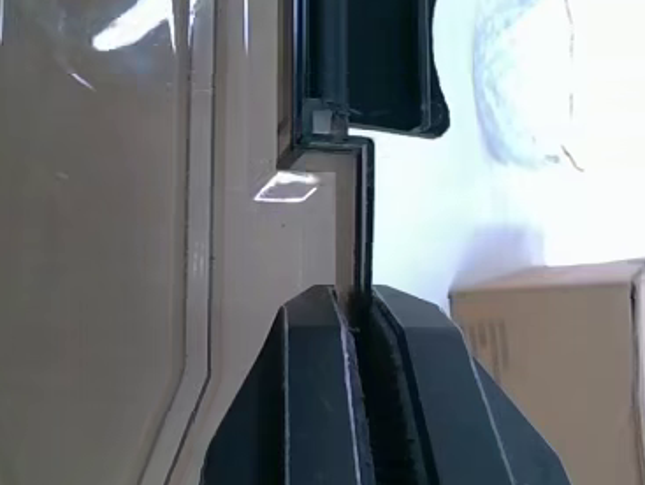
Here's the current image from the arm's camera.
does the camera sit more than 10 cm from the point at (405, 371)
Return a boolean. False
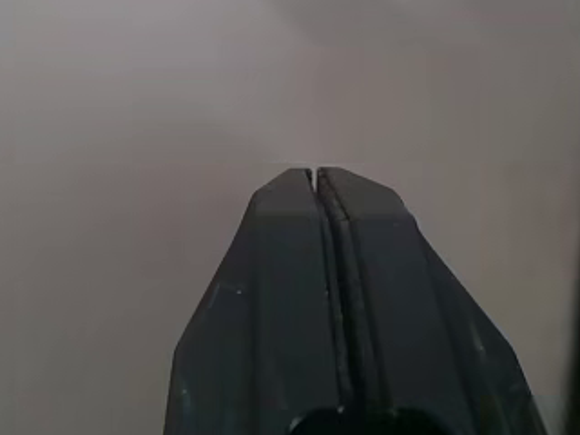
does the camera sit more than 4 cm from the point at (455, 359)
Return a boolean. True
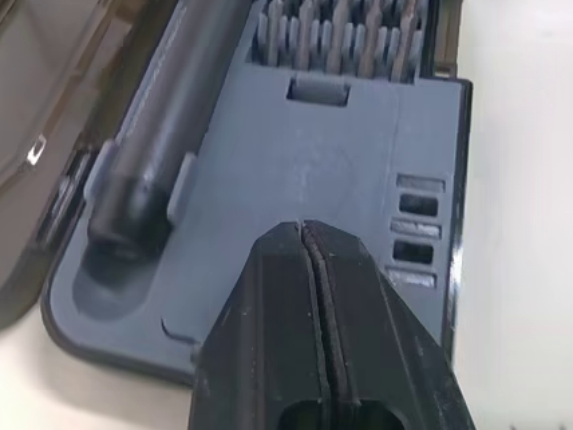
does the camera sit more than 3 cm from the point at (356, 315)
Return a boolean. True
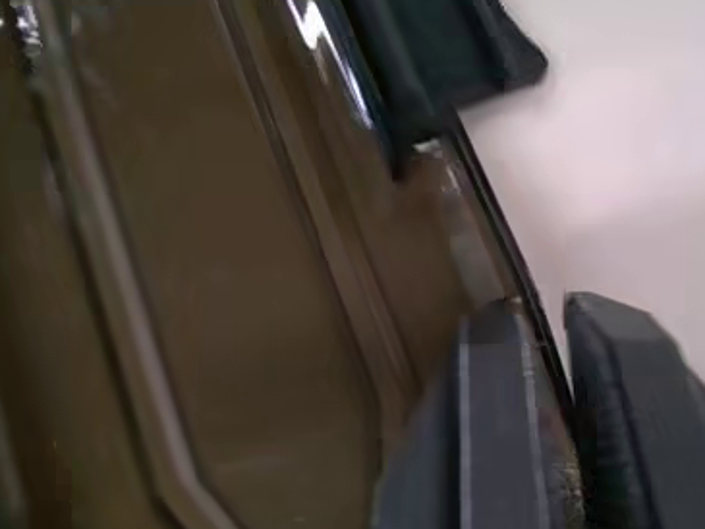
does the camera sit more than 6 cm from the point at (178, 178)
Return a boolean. True
